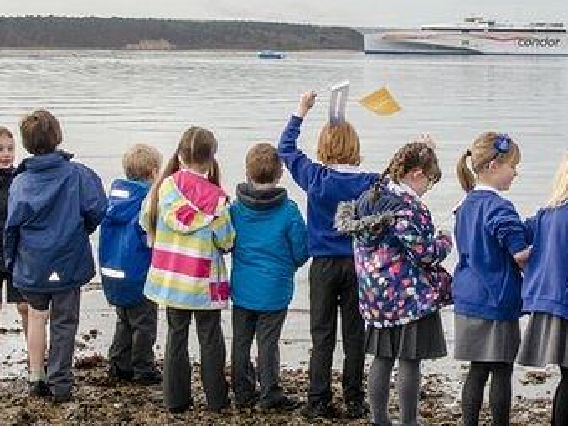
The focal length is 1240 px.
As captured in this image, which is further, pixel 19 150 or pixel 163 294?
pixel 19 150

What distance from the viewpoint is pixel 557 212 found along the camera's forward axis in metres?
6.46

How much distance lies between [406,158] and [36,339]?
9.14 feet

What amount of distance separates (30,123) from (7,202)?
2.69 ft

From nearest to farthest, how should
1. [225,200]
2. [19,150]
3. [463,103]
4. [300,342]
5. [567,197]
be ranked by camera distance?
[567,197]
[225,200]
[300,342]
[19,150]
[463,103]

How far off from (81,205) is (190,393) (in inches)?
54.9

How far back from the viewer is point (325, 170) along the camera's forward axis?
7559mm

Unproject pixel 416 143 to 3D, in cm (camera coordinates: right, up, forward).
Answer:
(75, 39, 706)

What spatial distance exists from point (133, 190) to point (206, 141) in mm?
931

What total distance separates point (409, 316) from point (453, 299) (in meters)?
0.27

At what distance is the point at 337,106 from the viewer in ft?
24.2

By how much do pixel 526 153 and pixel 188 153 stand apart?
817 inches

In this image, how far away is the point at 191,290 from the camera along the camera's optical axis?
7.73 meters

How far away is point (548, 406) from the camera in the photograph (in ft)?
27.4

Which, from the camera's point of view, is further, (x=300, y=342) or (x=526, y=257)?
(x=300, y=342)

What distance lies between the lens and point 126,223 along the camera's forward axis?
834 cm

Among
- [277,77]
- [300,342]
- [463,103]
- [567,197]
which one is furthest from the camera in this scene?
[277,77]

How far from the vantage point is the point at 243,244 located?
25.7 ft

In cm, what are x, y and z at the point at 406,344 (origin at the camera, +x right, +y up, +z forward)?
(70, -76, 716)

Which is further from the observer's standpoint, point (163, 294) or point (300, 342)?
point (300, 342)

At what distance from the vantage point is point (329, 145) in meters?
7.56

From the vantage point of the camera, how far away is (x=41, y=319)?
26.4 ft

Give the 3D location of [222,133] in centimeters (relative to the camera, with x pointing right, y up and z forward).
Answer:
(-156, 200, 3099)
